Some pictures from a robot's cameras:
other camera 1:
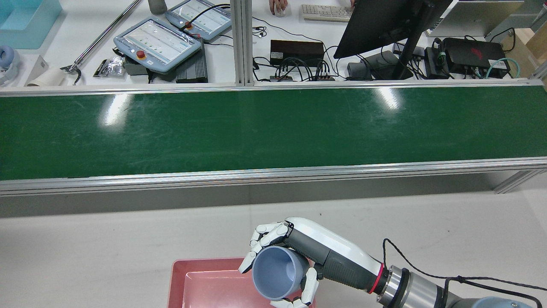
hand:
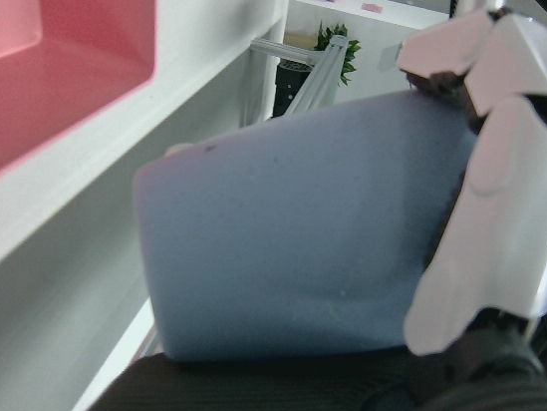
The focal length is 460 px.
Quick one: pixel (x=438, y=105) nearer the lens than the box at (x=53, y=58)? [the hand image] Yes.
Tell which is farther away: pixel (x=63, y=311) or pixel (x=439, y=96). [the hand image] Pixel (x=63, y=311).
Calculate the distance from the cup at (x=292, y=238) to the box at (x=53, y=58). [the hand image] The distance is about 0.357 metres.
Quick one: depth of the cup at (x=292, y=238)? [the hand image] It's about 0.103 metres away.
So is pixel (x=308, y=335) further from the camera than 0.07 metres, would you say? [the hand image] Yes.
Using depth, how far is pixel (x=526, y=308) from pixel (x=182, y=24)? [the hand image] Best guess: 0.669 metres.
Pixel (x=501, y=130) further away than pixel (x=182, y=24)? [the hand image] No.
